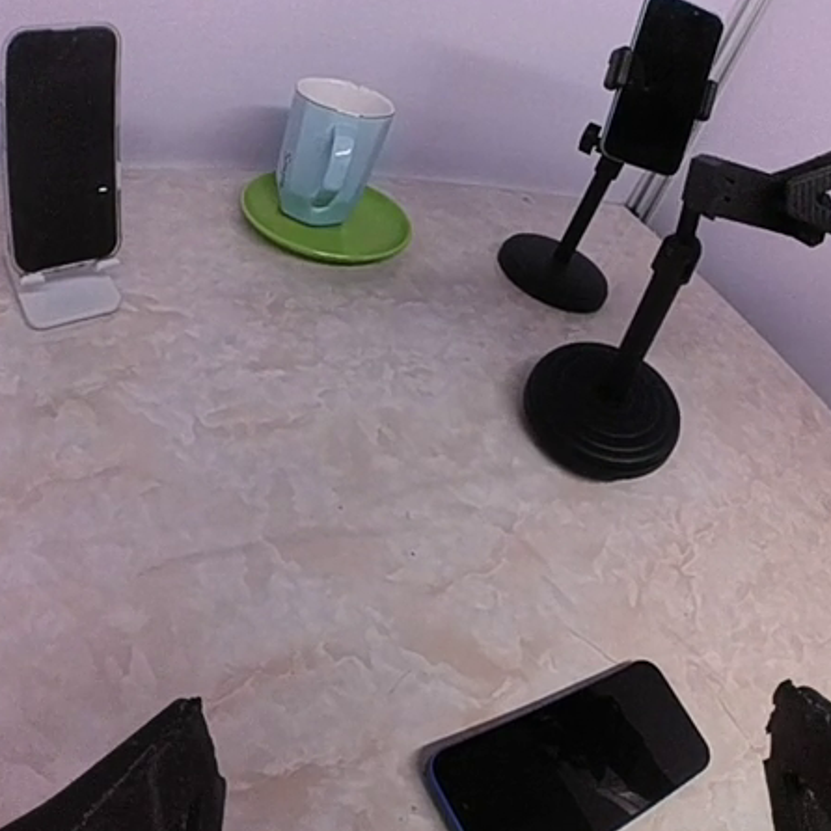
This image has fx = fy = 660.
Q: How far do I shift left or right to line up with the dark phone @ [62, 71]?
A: 24.2 cm to the left.
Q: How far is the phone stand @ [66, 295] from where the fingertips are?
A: 40.1 cm.
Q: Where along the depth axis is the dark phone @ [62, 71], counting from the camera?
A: 28.8 cm.
